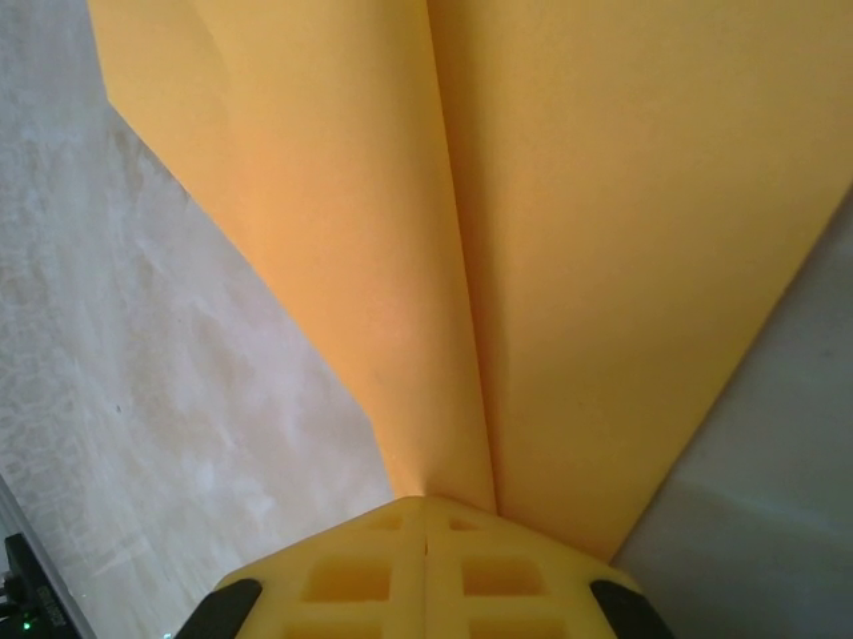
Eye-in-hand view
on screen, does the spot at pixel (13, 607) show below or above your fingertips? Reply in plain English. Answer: In the photo, the spot at pixel (13, 607) is below the fingertips.
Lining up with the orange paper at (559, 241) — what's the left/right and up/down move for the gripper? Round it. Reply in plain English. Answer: You point straight at the orange paper at (559, 241) after moving 1 inch to the right and 2 inches up.
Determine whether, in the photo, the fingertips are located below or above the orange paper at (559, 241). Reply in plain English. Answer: The fingertips appear below the orange paper at (559, 241) in the photo.
